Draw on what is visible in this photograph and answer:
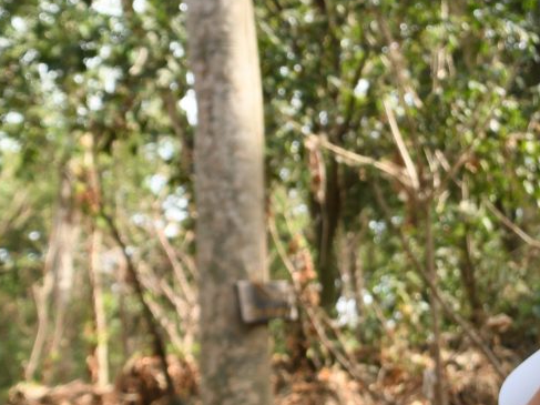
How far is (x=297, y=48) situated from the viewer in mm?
7209

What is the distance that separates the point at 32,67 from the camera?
7.87m

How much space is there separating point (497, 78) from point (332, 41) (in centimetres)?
136

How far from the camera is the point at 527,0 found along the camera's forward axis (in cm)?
686

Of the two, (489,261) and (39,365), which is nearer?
(489,261)

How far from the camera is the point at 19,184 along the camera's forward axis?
19.9 meters

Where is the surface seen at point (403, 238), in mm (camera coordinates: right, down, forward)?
(770, 205, 5520)

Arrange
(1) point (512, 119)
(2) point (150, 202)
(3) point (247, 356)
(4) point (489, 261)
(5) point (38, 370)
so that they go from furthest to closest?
(5) point (38, 370) > (2) point (150, 202) > (4) point (489, 261) > (1) point (512, 119) > (3) point (247, 356)

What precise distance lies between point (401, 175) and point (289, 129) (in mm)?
1720

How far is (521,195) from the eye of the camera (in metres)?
6.58

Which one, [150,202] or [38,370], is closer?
[150,202]

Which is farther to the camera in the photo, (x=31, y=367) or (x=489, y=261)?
(x=31, y=367)

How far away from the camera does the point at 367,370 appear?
695cm

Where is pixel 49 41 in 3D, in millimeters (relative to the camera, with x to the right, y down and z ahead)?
(-1591, -1166, 7288)

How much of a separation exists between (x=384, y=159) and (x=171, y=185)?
1.91m

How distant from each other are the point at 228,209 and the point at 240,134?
0.37 m

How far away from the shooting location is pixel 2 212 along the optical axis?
18.0 metres

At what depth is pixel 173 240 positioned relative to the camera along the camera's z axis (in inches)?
398

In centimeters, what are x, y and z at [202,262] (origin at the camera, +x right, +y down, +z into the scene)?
(-33, 30, 479)

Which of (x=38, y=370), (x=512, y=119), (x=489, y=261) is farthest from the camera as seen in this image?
(x=38, y=370)

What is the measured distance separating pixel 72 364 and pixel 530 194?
16.8 m

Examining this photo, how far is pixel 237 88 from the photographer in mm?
4860

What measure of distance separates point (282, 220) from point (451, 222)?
6.21 metres
